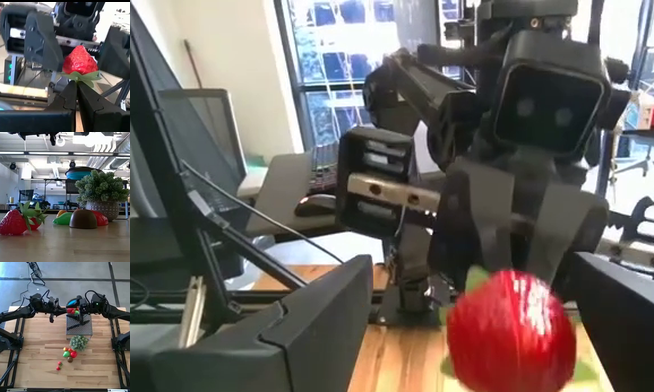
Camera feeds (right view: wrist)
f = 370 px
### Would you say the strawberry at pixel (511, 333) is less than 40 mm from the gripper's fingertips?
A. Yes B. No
A

